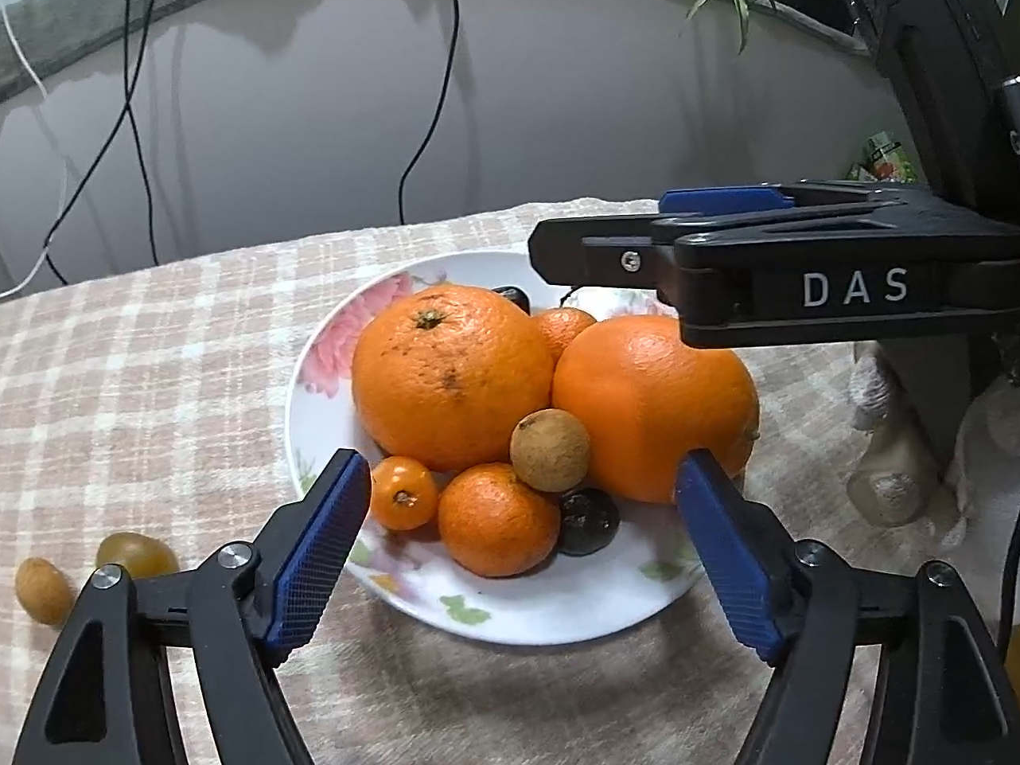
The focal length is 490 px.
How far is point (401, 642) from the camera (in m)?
0.137
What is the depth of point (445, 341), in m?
0.155
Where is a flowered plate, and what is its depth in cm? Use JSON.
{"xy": [574, 599], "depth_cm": 13.7}
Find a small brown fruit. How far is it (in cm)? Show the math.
Position in the image: (548, 442)
Edges: (550, 408), (550, 492)
Size in pixels = 492 - 408 = 84 px
Physical size: about 2.5 cm
Depth = focal length * physical size / size in pixels = 490 * 2.5 / 84 = 14.6 cm
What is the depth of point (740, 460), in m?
0.146
